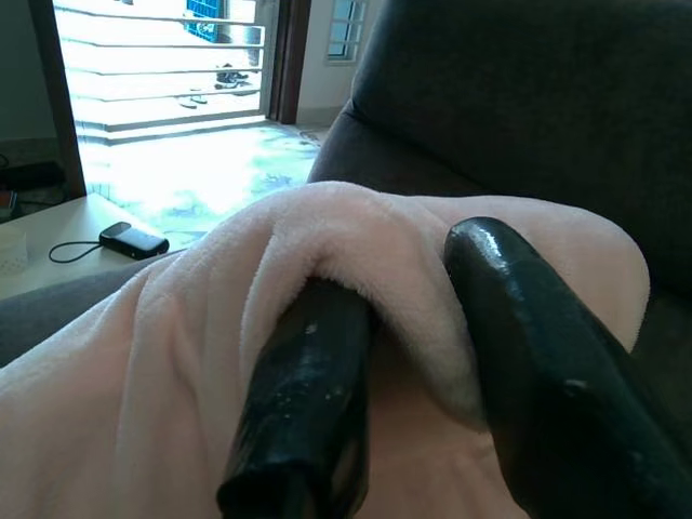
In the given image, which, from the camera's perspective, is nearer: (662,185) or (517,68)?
(662,185)

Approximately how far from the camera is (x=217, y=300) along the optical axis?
0.302 feet

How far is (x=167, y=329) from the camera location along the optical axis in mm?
102

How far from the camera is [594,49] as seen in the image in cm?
36.9

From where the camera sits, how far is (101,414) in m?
0.107

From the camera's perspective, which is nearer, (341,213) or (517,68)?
(341,213)

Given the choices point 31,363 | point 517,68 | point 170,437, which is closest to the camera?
point 170,437

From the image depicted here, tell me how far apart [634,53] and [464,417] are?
1.321ft

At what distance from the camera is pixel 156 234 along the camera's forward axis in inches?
36.59

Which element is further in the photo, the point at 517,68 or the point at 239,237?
the point at 517,68

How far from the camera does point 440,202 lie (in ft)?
0.387

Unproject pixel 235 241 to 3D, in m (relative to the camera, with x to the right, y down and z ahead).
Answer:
(-0.024, -0.003, 0.093)

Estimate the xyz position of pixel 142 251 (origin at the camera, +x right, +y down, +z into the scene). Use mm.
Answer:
(-412, -8, 876)

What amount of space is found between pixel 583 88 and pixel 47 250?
0.933m

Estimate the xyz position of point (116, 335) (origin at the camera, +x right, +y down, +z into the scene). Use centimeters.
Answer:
(-6.2, 2.1, 11.7)

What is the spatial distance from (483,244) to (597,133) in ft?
1.208

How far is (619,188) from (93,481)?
412 mm

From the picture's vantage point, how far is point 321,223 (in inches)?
2.95

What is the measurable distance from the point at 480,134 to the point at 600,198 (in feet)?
0.421

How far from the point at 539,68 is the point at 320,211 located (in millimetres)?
399

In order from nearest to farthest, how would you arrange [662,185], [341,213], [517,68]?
[341,213] → [662,185] → [517,68]

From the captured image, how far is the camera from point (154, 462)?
9.7 cm

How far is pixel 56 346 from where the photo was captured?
0.403 feet
